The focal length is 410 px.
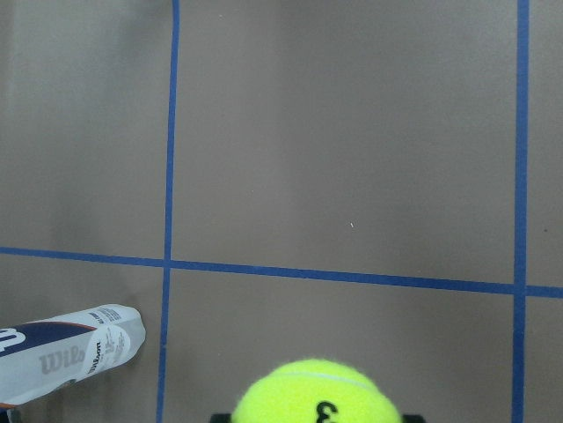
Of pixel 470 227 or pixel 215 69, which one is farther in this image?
pixel 215 69

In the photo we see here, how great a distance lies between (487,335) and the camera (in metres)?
0.392

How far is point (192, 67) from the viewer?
521mm

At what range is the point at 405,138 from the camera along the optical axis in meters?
0.427

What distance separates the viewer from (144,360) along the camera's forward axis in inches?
20.52

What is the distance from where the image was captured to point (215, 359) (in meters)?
0.488

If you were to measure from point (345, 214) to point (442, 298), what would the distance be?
0.130 metres

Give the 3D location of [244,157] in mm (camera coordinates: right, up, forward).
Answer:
(-44, 63, 489)

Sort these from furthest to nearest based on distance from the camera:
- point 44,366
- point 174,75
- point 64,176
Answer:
point 64,176 → point 174,75 → point 44,366

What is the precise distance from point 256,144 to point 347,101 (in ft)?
0.381

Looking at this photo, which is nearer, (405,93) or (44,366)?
(44,366)

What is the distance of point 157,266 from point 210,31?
30.7 cm

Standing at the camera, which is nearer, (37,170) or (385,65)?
(385,65)

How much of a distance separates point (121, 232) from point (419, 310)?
1.263 feet

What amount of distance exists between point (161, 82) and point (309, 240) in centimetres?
28.8

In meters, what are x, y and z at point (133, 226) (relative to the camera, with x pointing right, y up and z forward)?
(-0.197, -0.023, 0.539)

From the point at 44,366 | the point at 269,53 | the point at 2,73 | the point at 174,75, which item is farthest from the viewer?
the point at 2,73

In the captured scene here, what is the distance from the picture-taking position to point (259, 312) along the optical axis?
47.2 centimetres

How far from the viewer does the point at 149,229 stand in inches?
20.86

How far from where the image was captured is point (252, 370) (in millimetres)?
471

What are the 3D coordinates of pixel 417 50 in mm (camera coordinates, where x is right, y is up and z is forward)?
(143, 168, 427)

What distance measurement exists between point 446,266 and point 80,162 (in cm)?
49.7

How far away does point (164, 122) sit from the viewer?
0.531m
